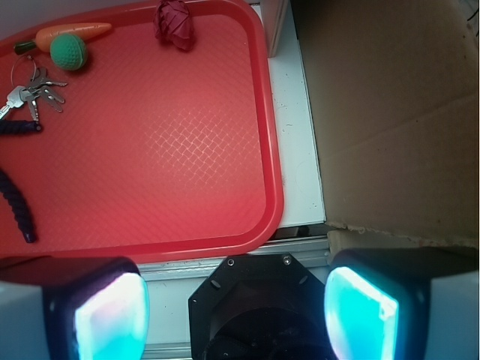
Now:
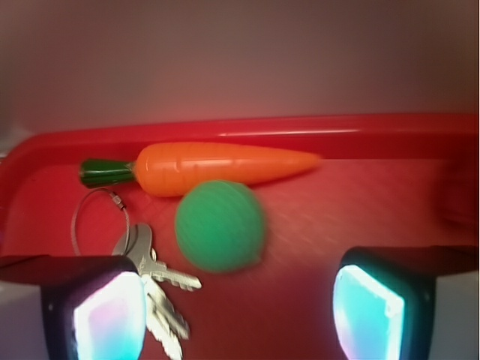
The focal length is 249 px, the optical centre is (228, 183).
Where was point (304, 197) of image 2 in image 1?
[108, 49]
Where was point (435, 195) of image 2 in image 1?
[165, 39]
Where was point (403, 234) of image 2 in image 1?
[150, 58]
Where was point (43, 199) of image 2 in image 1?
out of view
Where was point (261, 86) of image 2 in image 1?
out of view
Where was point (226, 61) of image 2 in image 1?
out of view
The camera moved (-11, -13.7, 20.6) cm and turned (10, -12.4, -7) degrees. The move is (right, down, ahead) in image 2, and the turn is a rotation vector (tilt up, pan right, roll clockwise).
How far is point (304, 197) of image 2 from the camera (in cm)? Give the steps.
In image 1: (108, 49)
Lens distortion: too large to triangulate
Estimated depth ≈ 15.1 cm
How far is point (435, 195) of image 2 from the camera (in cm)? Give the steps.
In image 1: (165, 39)
Lens distortion: too large to triangulate
Estimated depth ≈ 13.5 cm
